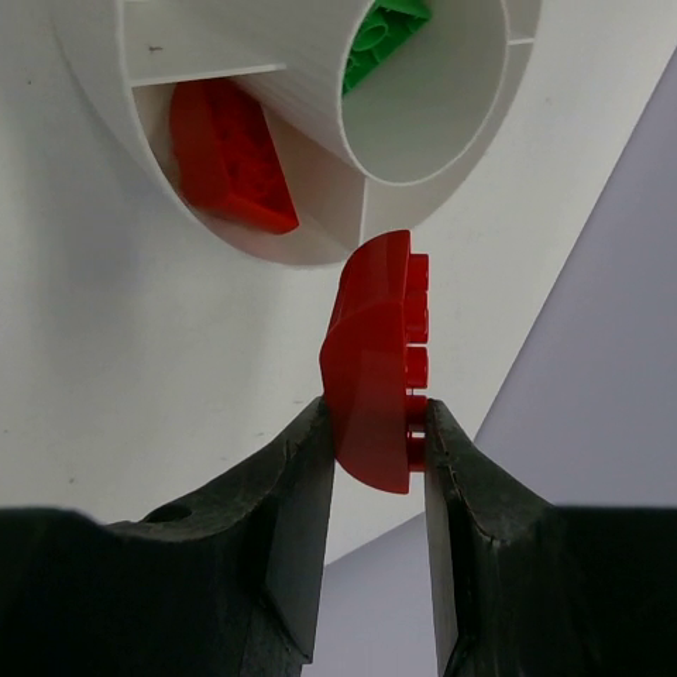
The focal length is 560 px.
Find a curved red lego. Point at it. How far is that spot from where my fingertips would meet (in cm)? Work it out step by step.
Where the fingertips would meet: at (378, 404), depth ~ 14.9 cm
Curved red lego: at (375, 360), depth ~ 12.3 cm
Ahead = object depth - fingertip depth = 12.3 - 14.9 = -2.6 cm
Right of the fingertips ~ 0.0 cm
Down from the fingertips ~ -1.3 cm
Distance = sqrt(ahead**2 + right**2 + down**2) = sqrt((-2.6)**2 + 0.0**2 + (-1.3)**2) = 2.9 cm
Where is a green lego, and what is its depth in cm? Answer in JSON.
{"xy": [380, 35], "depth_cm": 17.8}
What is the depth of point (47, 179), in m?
0.214
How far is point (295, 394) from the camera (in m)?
0.402
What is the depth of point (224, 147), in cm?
18.8
